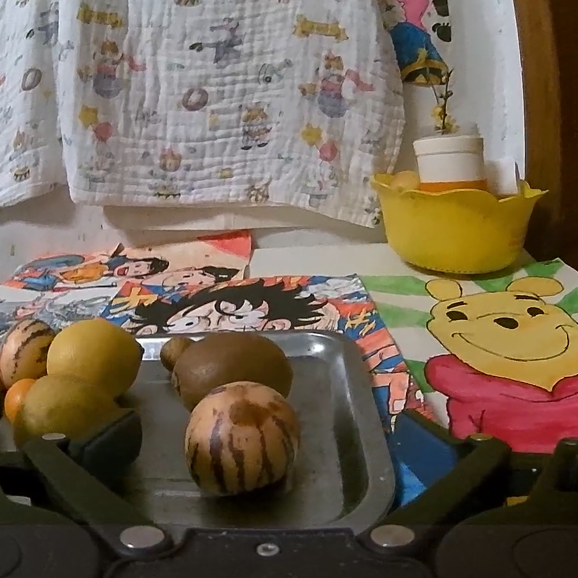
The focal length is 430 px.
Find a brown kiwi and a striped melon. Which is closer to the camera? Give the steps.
Brown kiwi: at (220, 359), depth ≈ 21.7 cm
Striped melon: at (242, 429), depth ≈ 16.3 cm
Depths: 16.3 < 21.7
Closer: striped melon
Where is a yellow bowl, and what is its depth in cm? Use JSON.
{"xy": [468, 232], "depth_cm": 39.3}
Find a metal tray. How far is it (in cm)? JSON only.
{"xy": [341, 485], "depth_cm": 17.8}
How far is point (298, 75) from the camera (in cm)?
49.1
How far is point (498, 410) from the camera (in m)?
0.218
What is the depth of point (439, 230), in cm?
40.6
